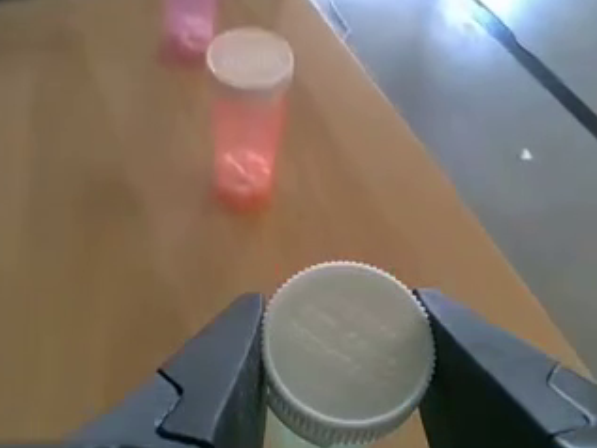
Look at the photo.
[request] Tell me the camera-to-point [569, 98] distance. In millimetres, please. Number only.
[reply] 1843
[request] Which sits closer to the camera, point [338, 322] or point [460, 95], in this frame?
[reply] point [338, 322]
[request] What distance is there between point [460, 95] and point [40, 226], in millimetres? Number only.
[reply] 1732
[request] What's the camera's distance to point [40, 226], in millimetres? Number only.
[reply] 212
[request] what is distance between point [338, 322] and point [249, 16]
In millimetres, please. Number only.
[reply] 241
